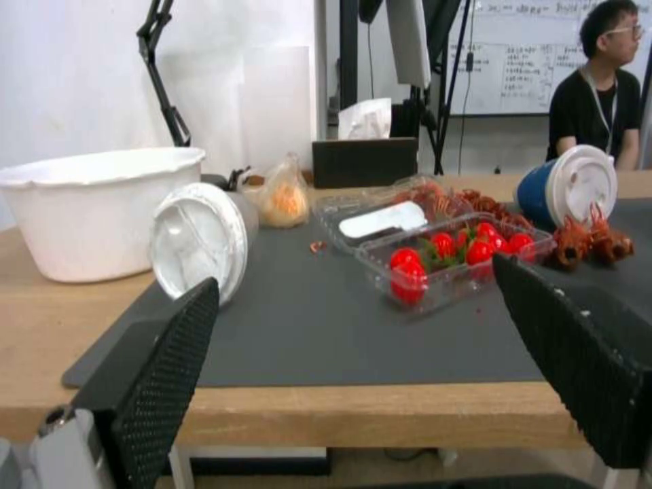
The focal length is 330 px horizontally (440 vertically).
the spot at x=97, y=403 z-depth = 7 centimeters
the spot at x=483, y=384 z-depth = 22 centimeters
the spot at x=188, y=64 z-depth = 80 centimeters
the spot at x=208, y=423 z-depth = 22 centimeters
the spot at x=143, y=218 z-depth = 38 centimeters
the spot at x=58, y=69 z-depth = 81 centimeters
